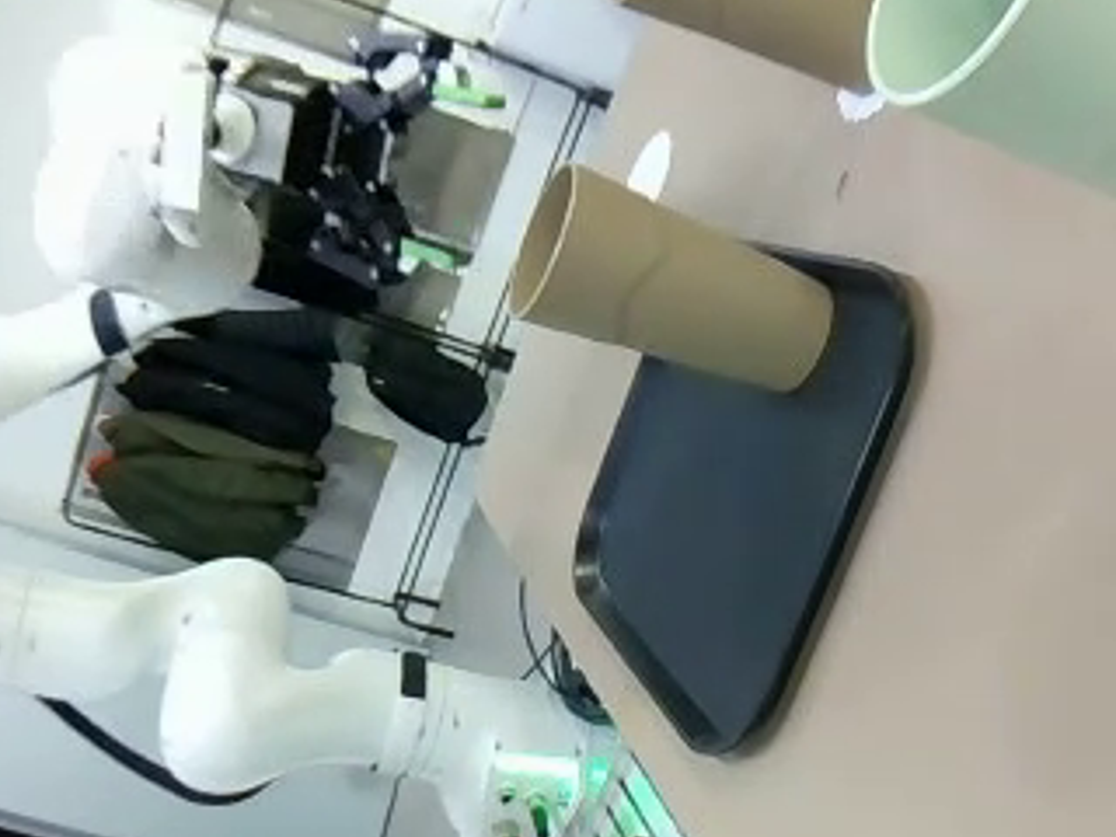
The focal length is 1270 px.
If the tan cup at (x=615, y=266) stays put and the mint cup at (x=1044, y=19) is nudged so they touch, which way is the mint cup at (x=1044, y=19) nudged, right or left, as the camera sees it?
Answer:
Left
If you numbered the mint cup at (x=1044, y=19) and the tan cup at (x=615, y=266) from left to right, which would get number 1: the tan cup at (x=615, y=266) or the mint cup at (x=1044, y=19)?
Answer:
The tan cup
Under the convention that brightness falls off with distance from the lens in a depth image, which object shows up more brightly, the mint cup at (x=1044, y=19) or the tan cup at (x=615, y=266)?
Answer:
The mint cup
